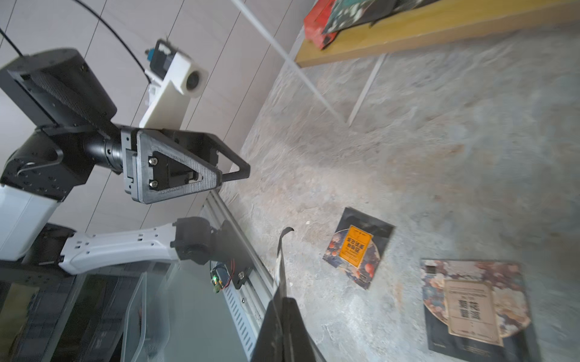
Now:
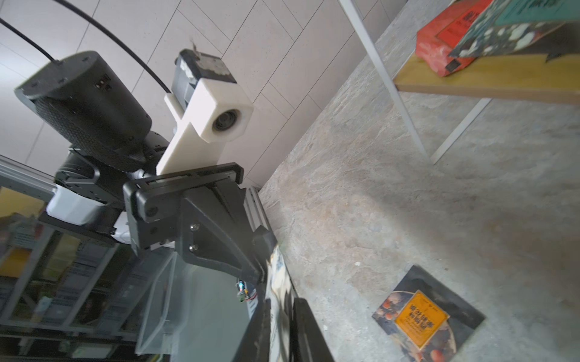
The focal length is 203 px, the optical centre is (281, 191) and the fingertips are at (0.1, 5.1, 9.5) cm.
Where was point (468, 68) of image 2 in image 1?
[335, 41]
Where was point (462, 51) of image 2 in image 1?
[329, 28]
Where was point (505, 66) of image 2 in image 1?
[352, 35]
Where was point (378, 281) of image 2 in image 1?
[324, 230]
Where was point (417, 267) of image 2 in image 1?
[348, 208]
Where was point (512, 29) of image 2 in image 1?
[351, 8]
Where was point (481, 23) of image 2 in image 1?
[336, 7]
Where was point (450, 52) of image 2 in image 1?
[323, 30]
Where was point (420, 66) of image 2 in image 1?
[309, 45]
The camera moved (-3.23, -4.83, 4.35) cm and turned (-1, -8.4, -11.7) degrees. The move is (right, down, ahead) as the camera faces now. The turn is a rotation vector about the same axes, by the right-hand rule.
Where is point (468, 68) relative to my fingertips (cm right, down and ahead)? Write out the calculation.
Match in image 1: (335, 41)
Lens distortion: small
Without the rotation = (335, 41) rotated by (1, 8.4, 11.7) degrees = (402, 44)
Shift in x = 402 - 468 = -66 px
Pixels from centre = 402 - 281 = 121 px
Depth = (focal length × move right - pixels from centre × move ahead) / shift = (203 × (-3.23) - 121 × 4.35) / (-66) = (-655.69 - 526.35) / (-66) = -1182.04 / (-66) = 17.9 cm
Right of the camera ≈ 16.6 cm
Down from the camera ≈ -10.2 cm
From the fingertips = (right, down, depth) - fingertips = (16.6, -10.2, 17.9) - (0.1, 5.1, 9.5) = (16.5, -15.3, 8.4) cm
Would closing now pinch that exact spot? no
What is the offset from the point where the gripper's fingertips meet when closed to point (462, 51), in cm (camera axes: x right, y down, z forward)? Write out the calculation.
Match in image 1: (329, 28)
Lens distortion: small
Without the rotation = (329, 28) rotated by (1, 8.4, 11.7) degrees = (398, 29)
Shift in x = 398 - 462 = -64 px
Pixels from centre = 398 - 281 = 117 px
Depth = (focal length × move right - pixels from centre × move ahead) / shift = (203 × (-3.23) - 117 × 4.35) / (-64) = (-655.69 - 508.95) / (-64) = -1164.64 / (-64) = 18.2 cm
Right of the camera ≈ 16.3 cm
Down from the camera ≈ -11.9 cm
From the fingertips = (right, down, depth) - fingertips = (16.3, -11.9, 18.2) - (0.1, 5.1, 9.5) = (16.2, -17.0, 8.7) cm
Would closing now pinch that exact spot? no
